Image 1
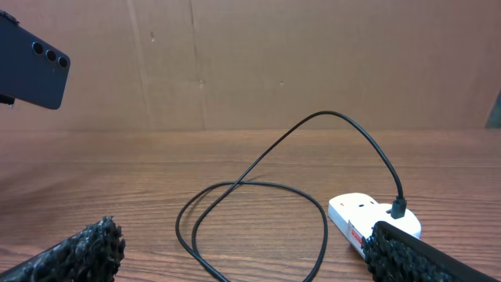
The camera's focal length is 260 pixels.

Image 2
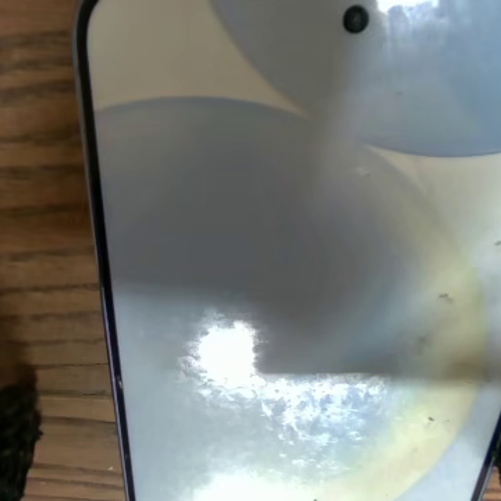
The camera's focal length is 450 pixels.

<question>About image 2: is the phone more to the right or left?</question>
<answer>right</answer>
